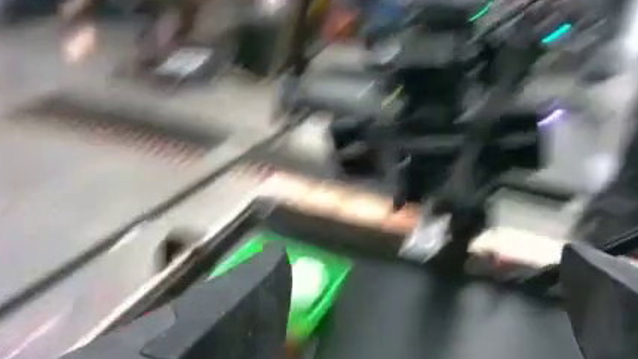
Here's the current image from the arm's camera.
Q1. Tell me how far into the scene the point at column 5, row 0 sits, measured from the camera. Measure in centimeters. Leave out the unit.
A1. 508.3

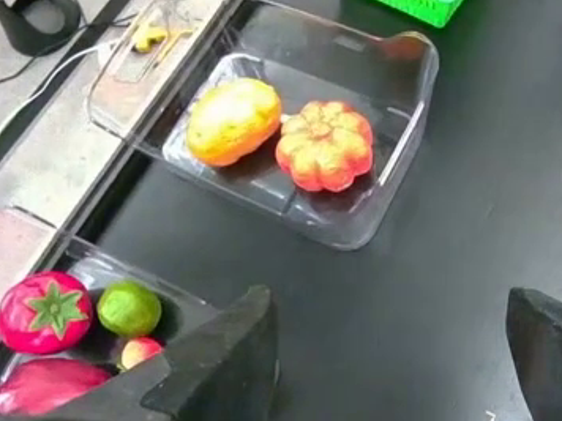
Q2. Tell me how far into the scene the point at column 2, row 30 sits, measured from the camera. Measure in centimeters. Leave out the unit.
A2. 193.7

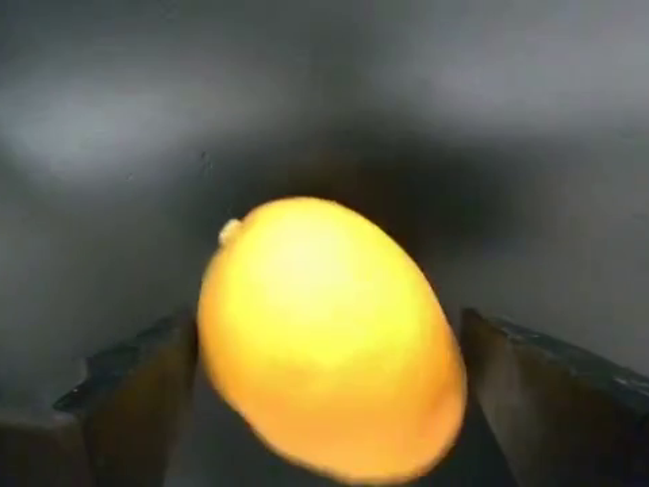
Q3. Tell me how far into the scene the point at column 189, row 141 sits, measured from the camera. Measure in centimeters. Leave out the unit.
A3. 13.3

